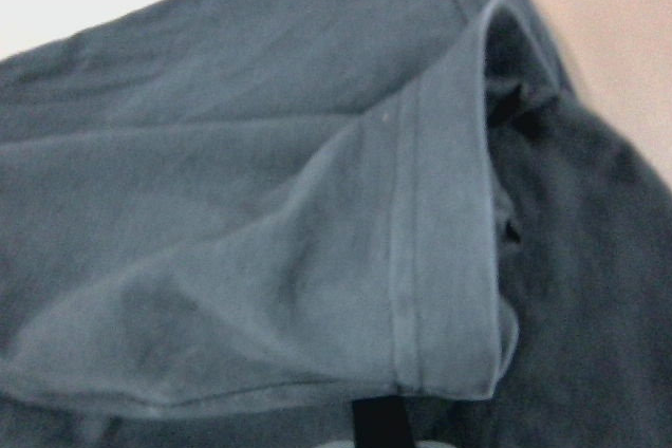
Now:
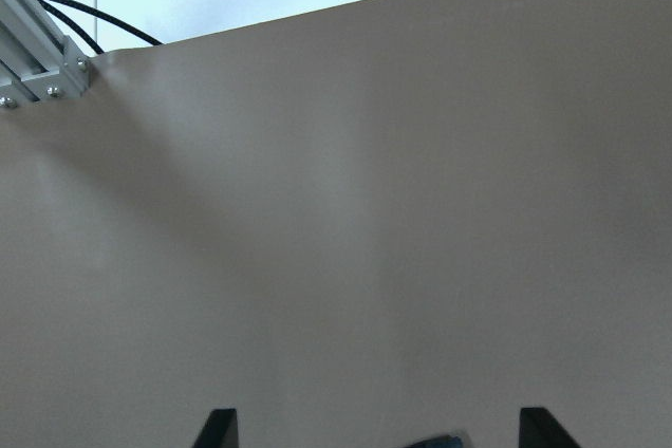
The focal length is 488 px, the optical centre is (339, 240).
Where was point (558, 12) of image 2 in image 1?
out of view
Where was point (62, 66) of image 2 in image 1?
out of view
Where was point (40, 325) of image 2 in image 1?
out of view
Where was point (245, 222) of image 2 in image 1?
out of view
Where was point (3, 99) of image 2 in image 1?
out of view
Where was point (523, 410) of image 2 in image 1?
on the gripper
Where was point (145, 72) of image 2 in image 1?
out of view
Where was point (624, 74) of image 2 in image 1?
out of view
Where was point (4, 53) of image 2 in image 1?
out of view
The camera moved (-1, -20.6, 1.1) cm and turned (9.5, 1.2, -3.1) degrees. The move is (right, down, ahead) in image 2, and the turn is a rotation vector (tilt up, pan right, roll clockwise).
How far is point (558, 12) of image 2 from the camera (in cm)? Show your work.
Match in image 1: out of view, so can't triangulate
Estimated depth ~ 35.9 cm
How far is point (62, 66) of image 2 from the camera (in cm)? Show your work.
Match in image 1: out of view, so can't triangulate
Estimated depth ~ 34.0 cm
